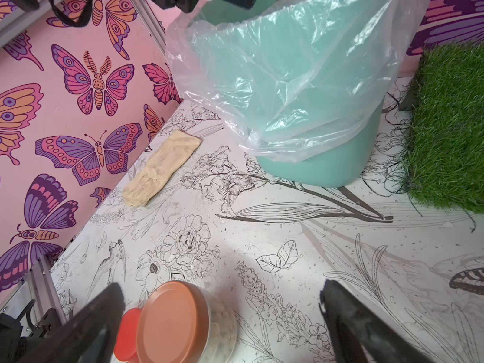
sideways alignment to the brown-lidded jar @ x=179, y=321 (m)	left 0.05
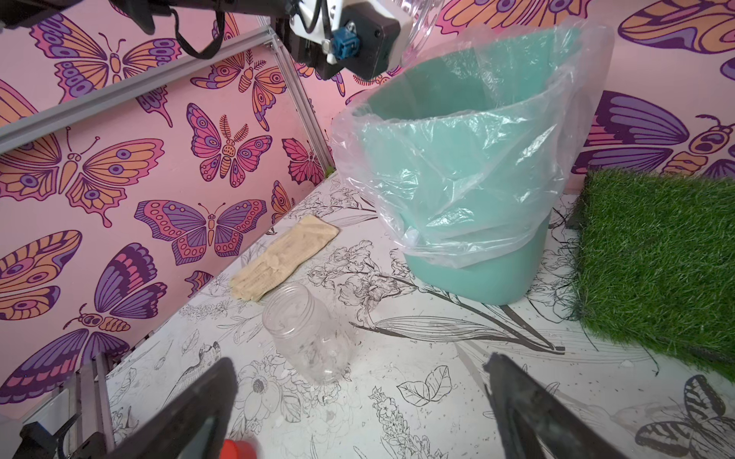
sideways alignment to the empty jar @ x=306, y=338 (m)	left 0.06
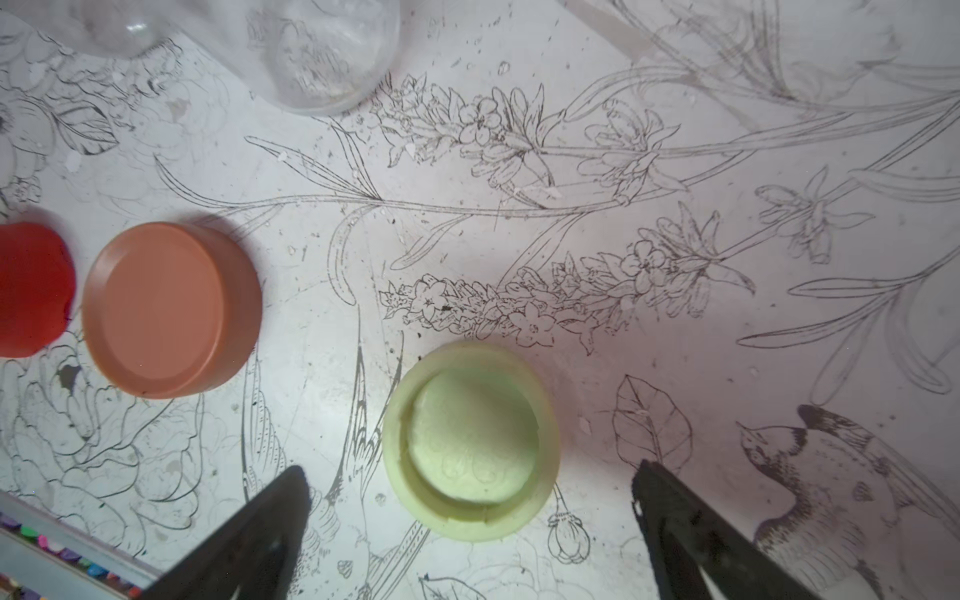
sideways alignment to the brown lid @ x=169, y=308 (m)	left 0.15
